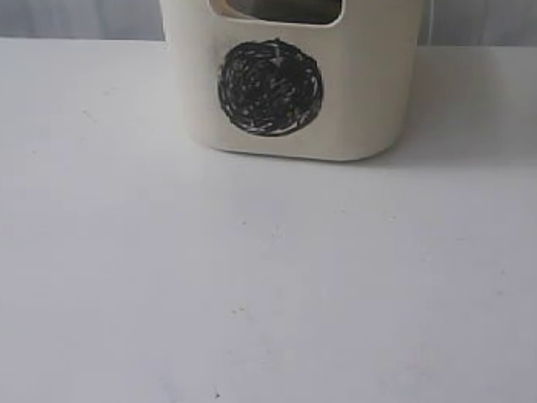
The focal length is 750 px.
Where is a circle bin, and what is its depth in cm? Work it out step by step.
Position in the image: (313, 82)
Edge pixels: (177, 69), (411, 69)
Size in pixels = 411 - 177 = 234 px
Real size ~ 14.7 cm
Distance from the camera = focal length * real size / size in pixels = 750 * 14.7 / 234 = 47.1 cm
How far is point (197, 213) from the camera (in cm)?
45.7
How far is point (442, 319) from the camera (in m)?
0.38
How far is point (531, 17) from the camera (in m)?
0.69
